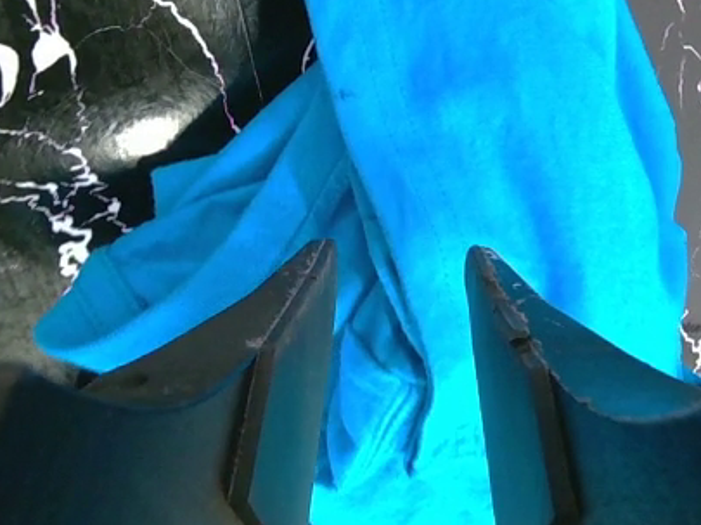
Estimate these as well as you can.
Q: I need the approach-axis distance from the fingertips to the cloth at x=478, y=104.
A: The cloth at x=478, y=104 is 45 mm ahead.
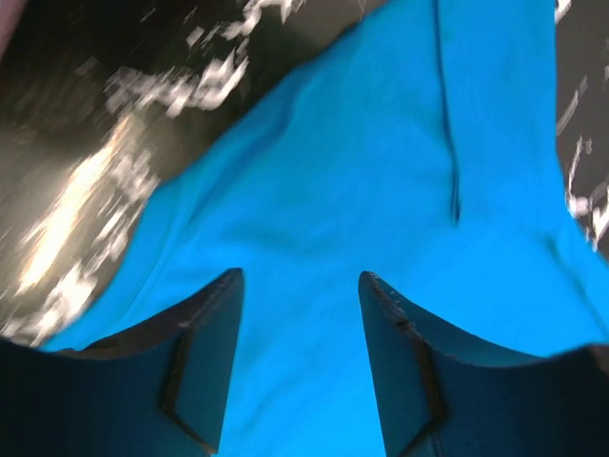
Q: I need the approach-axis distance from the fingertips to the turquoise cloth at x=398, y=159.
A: The turquoise cloth at x=398, y=159 is 92 mm ahead.
